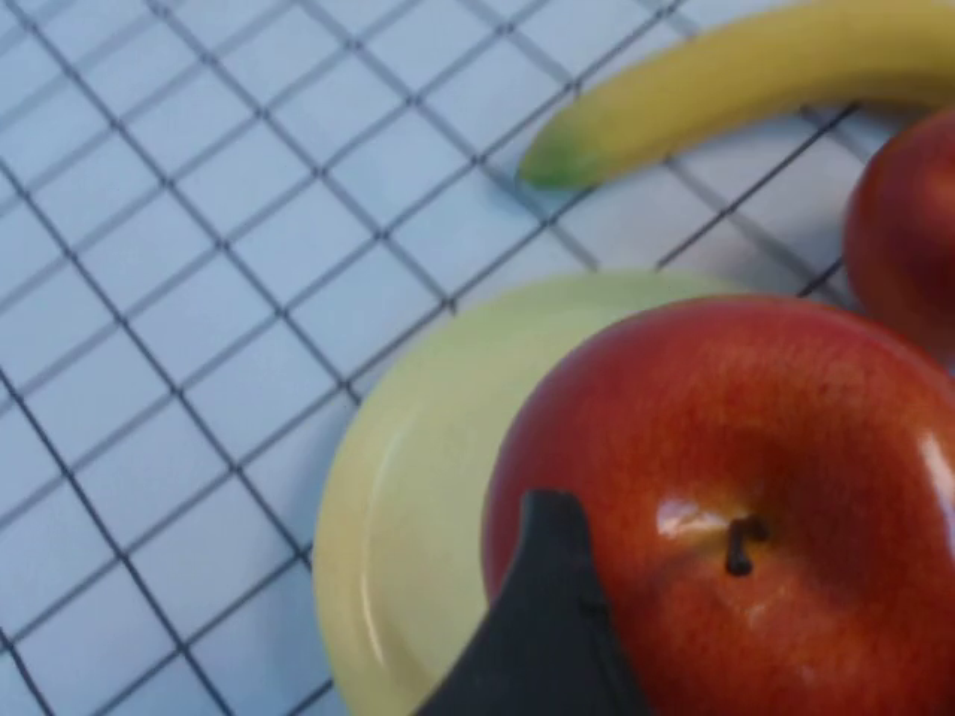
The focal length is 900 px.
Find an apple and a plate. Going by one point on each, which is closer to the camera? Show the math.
Apple: at (746, 492), depth: about 12.0 cm
Plate: at (418, 464), depth: about 30.0 cm
Compare the depths: 12.0 < 30.0
Closer: apple
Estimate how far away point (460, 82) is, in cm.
35.8
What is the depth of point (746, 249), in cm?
31.2
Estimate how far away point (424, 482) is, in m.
0.298
